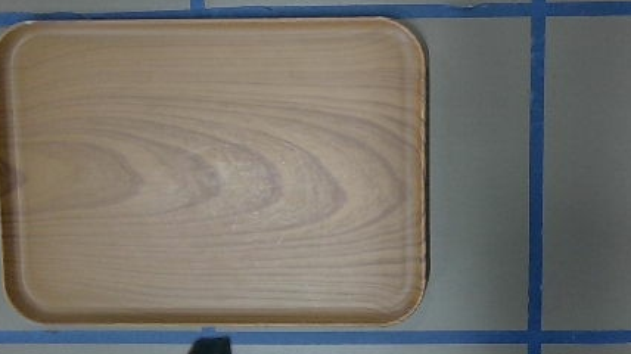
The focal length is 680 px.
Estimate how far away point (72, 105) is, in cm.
49.9
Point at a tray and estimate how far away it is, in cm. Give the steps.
Location: (204, 171)
Endpoints: (209, 21), (209, 322)
Apparent size = 322 - 21 = 301 px
Physical size: about 22.4 cm
Distance = focal length * physical size / apparent size = 680 * 22.4 / 301 = 50.6 cm
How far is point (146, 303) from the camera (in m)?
0.512
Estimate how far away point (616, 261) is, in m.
0.502
